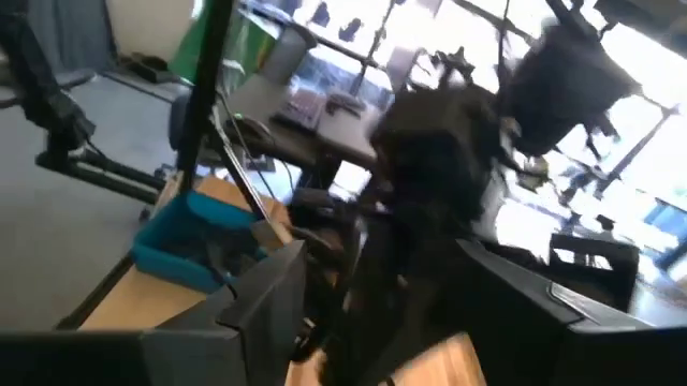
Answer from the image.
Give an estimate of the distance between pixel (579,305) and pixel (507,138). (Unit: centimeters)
Roughly 15.6 centimeters in a straight line.
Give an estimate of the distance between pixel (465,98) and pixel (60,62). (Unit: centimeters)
Roughly 331.7 centimeters in a straight line.
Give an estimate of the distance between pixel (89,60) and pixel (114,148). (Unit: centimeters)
Roughly 108.2 centimeters in a straight line.
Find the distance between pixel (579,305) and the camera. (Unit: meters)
Roughly 0.065 meters.
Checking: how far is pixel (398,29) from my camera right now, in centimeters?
I'd say 297.0 centimeters.
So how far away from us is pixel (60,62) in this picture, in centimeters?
250.5 centimeters, roughly.
